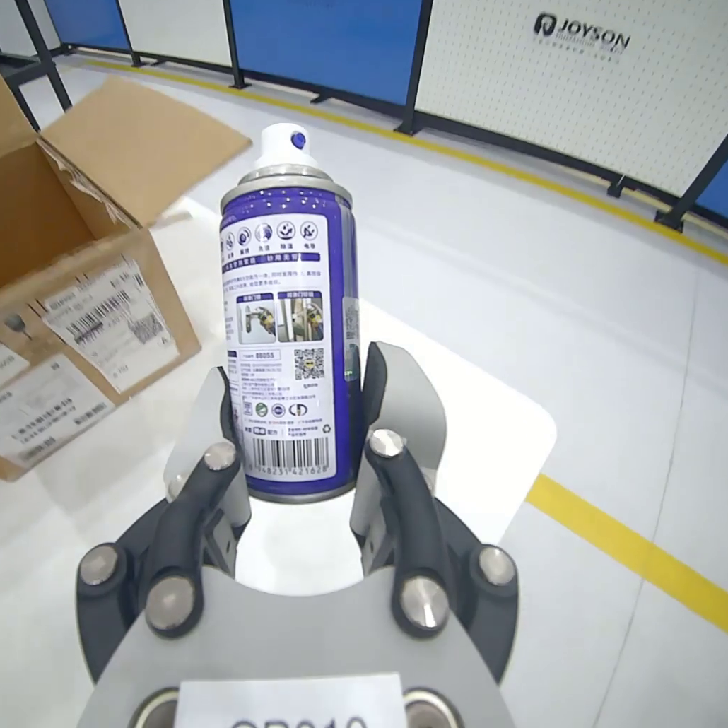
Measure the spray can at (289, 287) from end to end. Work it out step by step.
Real size ≈ 11.7 cm
Edge pixels: (281, 123), (301, 502)
Apparent size = √((301 − 281)² + (502 − 123)²) = 380 px
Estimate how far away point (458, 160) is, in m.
1.882
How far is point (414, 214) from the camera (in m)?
1.620
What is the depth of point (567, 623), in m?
0.695
